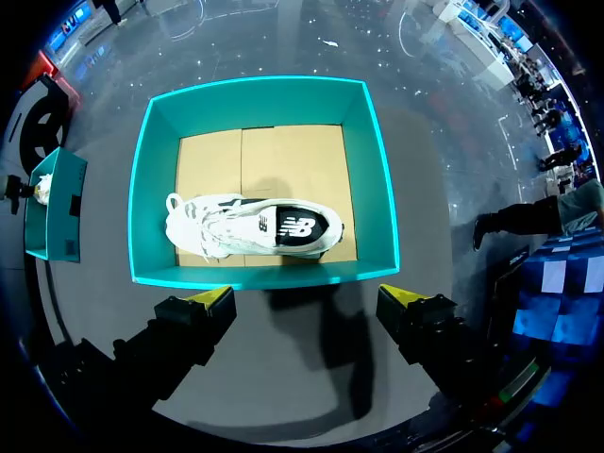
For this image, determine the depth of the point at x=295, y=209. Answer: Around 30.7 cm
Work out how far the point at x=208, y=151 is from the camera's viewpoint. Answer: Around 35.6 cm
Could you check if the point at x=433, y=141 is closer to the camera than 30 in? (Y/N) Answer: Y
